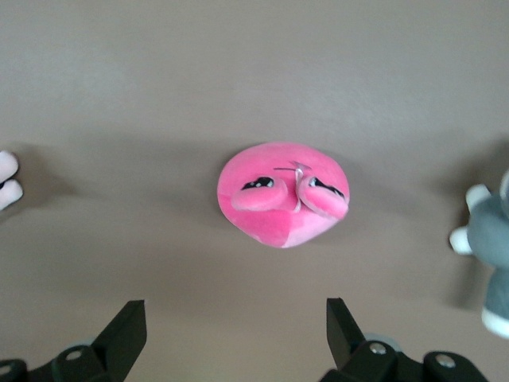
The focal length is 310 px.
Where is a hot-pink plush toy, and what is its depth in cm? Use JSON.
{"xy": [283, 191], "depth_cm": 33.1}
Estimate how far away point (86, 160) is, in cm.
54.9
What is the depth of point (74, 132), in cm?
54.0
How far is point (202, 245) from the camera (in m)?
0.556
